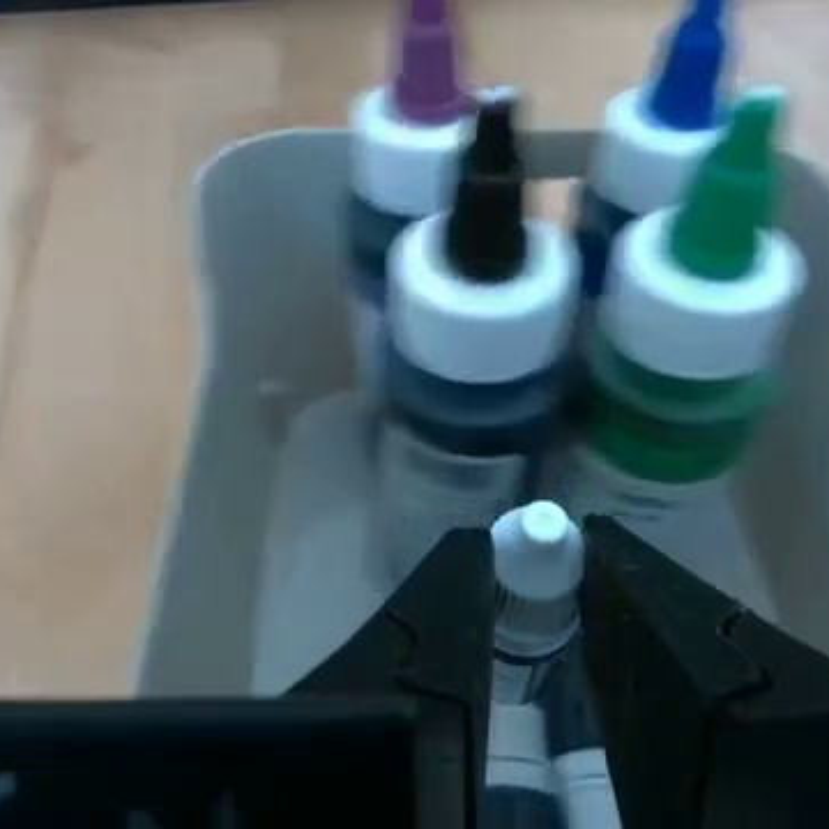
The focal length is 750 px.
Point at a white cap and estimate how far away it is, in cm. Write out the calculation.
Position in the image: (696, 325)
Endpoints: (608, 280), (786, 317)
Size in pixels = √((786 − 608)² + (317 − 280)²) = 182 px
True size ≈ 2.7 cm
Depth = focal length × true size ÷ size in pixels = 750 × 2.7 ÷ 182 = 11.1 cm
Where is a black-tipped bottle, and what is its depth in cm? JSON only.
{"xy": [482, 265], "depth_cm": 10.7}
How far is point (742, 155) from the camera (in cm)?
9.9
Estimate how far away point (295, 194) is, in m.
0.167
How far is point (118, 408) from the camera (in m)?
0.220
